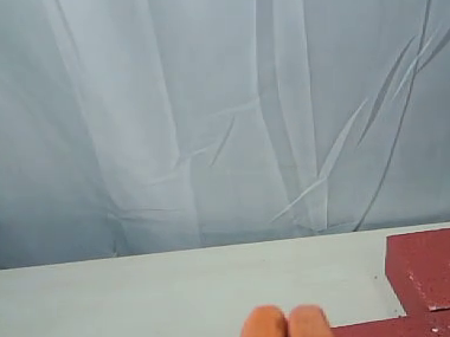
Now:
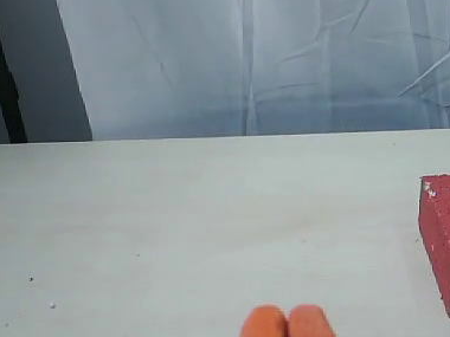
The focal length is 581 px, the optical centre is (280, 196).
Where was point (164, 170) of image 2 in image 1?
[18, 318]
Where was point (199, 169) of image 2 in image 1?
[59, 313]
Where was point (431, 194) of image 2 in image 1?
out of view
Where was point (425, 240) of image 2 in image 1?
out of view
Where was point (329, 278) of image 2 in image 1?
out of view
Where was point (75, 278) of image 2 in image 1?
out of view
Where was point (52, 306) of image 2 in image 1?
out of view
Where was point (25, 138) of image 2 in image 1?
out of view
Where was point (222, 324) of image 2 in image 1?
out of view
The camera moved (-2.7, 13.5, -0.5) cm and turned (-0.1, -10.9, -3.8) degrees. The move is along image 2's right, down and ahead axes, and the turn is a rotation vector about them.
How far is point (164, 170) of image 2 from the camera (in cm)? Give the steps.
Match in image 1: (18, 318)
Lens distortion: small
Corrected for the turn = (18, 318) rotated by (0.1, 10.9, 3.8) degrees = (135, 296)
Shift in y = 296 − 170 = 126 px
Pixels from centre = 296 − 196 = 100 px
Depth = (focal length × move down − pixels from centre × move ahead) / shift = (581 × 13.5 − 100 × (-0.5)) / 126 = (7843.5 − (-50)) / 126 = 7893.5 / 126 = 62.6 cm
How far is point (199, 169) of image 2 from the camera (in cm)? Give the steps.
Match in image 1: (59, 313)
Lens distortion: small
Corrected for the turn = (59, 313) rotated by (0.1, 10.9, 3.8) degrees = (172, 295)
Shift in y = 295 − 169 = 126 px
Pixels from centre = 295 − 196 = 99 px
Depth = (focal length × move down − pixels from centre × move ahead) / shift = (581 × 13.5 − 99 × (-0.5)) / 126 = (7843.5 − (-49.5)) / 126 = 7893 / 126 = 62.6 cm
